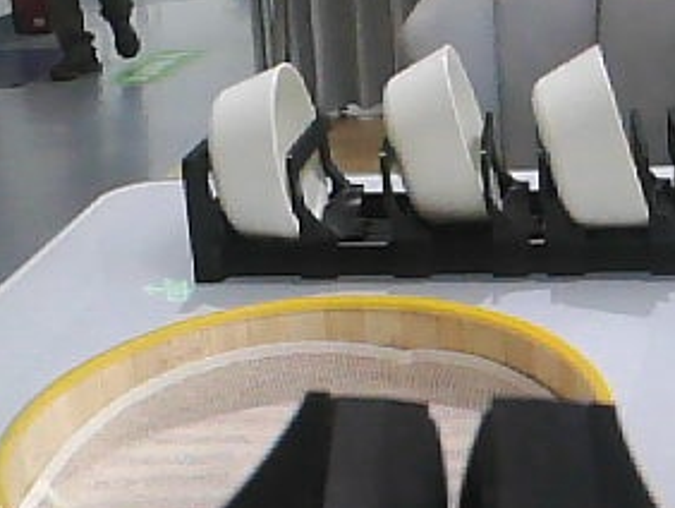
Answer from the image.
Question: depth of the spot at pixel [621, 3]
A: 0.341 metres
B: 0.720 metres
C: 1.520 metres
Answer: C: 1.520 metres

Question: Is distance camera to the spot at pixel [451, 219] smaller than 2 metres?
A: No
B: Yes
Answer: B: Yes

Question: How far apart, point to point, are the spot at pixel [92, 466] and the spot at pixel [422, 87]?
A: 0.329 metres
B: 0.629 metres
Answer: A: 0.329 metres

